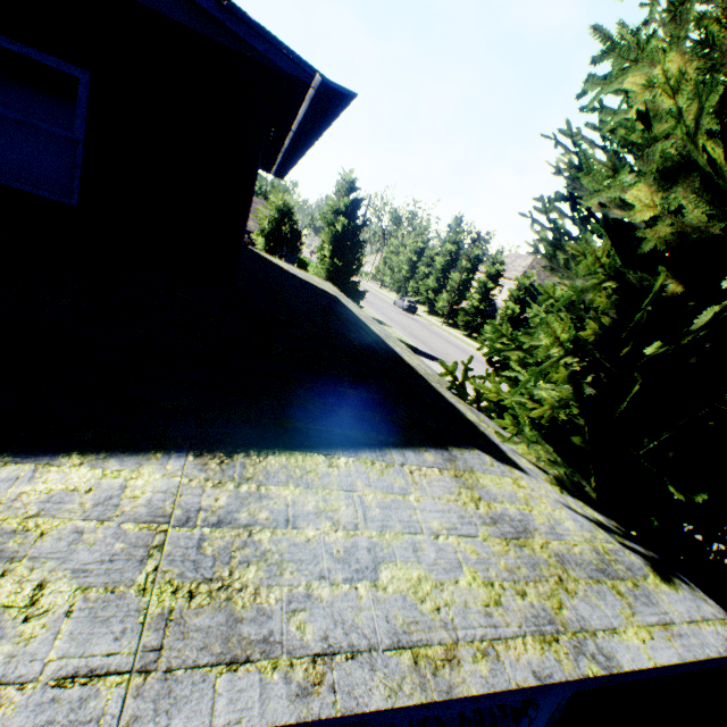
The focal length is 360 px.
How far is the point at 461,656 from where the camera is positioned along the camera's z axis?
2.25 metres

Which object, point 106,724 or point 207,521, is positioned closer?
point 106,724

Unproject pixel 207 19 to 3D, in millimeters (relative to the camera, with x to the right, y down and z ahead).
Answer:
(-1965, -4324, 4574)

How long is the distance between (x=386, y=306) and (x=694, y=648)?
46059 millimetres

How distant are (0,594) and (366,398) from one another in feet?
10.7

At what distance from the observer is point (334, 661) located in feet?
6.49

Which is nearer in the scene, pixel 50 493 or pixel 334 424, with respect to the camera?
pixel 50 493

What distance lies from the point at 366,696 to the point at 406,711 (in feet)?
1.53

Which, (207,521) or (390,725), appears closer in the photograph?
(207,521)

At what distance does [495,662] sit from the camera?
2291 mm

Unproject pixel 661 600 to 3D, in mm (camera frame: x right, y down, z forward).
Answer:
(2725, 2165, 3322)

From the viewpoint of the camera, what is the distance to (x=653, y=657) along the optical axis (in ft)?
9.07

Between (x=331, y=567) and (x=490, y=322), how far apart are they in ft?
18.2

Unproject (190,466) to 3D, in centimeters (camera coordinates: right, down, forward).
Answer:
(-128, 76, 268)

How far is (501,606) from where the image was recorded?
2654mm

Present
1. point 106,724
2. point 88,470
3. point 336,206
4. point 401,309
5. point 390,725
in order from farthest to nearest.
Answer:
1. point 401,309
2. point 336,206
3. point 390,725
4. point 88,470
5. point 106,724

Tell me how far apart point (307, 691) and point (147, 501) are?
1.44m

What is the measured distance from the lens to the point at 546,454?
519 centimetres

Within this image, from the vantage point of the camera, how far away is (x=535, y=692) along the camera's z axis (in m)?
2.53

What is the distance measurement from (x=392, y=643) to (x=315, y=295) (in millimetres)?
9495

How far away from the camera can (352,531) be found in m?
2.73

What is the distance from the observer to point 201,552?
2.20 meters

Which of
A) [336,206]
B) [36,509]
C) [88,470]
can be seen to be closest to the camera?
[36,509]
